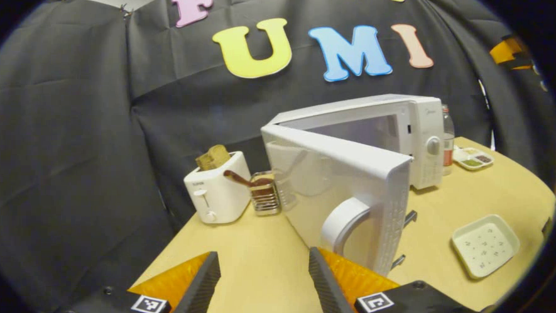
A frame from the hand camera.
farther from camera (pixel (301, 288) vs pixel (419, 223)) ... pixel (419, 223)
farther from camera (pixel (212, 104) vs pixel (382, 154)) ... pixel (212, 104)
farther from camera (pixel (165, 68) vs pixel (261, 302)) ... pixel (165, 68)
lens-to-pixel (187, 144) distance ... 84.9 centimeters
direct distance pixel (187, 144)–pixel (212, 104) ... 23.6 centimeters
